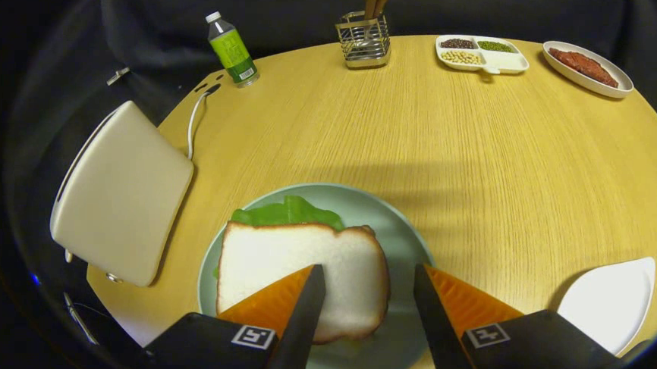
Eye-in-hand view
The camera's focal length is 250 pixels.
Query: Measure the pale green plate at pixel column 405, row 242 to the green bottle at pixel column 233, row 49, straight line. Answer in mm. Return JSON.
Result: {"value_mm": 514}
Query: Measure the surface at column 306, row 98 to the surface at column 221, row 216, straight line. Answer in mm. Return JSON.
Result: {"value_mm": 241}
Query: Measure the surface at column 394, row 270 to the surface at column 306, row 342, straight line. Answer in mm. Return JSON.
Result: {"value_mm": 92}
